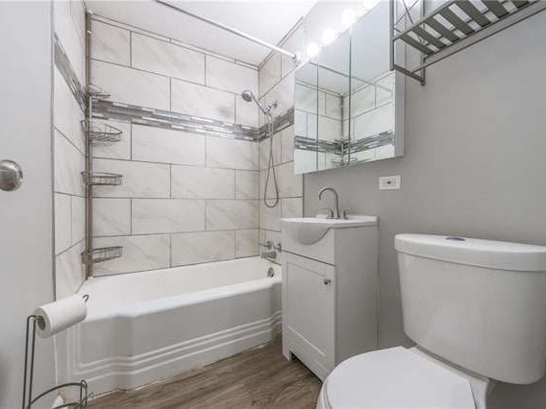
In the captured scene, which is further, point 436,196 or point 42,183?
point 436,196

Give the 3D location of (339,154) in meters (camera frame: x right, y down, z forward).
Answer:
(0.43, -0.33, 1.59)

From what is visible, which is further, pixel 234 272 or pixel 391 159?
pixel 234 272

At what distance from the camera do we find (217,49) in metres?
2.26

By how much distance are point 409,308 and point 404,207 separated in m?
0.49

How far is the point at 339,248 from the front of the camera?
1203mm

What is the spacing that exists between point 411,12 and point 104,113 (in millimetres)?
2099

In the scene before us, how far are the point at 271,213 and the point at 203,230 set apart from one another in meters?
0.66

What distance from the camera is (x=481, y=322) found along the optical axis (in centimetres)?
79

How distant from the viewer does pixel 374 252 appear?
1347mm

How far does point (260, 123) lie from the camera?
254cm

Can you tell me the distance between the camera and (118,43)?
1893 mm

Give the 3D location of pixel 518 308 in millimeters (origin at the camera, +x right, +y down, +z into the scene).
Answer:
(723, 308, 743)

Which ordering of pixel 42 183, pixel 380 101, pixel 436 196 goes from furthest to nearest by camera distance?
1. pixel 380 101
2. pixel 436 196
3. pixel 42 183

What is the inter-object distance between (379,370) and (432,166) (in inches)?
34.6

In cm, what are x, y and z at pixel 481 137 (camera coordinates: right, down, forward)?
(82, -26, 99)

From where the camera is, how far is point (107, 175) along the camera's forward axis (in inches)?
71.8

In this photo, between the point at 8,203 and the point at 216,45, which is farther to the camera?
the point at 216,45

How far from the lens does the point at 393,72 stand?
1.27m

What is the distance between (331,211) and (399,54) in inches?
35.7

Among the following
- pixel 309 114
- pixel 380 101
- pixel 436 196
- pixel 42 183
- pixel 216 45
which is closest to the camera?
pixel 42 183

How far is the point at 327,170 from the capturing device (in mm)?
1726

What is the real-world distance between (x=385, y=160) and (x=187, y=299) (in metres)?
1.37
